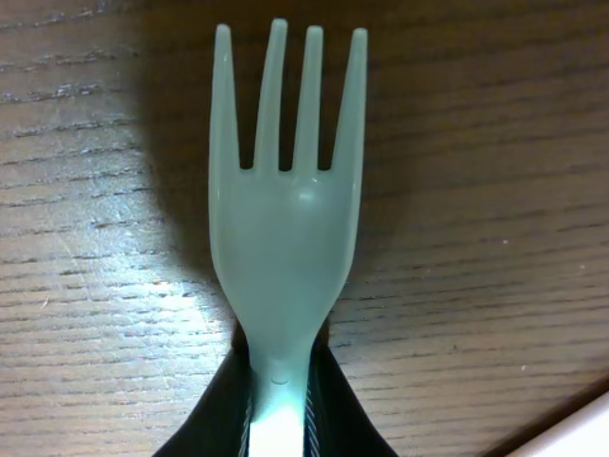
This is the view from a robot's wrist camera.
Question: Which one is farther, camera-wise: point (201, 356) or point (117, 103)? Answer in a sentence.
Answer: I think point (201, 356).

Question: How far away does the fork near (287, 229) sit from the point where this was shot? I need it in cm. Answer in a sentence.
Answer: That's 7.2 centimetres.

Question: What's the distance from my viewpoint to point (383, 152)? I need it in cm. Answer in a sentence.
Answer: Its depth is about 7.1 centimetres.

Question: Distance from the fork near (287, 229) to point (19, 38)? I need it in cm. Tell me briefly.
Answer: 5.0 centimetres or so.

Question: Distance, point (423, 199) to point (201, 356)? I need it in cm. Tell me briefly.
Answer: approx 6.0 centimetres

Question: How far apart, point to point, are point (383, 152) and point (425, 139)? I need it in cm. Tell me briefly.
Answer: About 0.7 centimetres apart.

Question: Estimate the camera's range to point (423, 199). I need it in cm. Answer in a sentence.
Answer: The depth is 7.6 centimetres.

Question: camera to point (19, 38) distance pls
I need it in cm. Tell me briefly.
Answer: 5.8 centimetres from the camera.

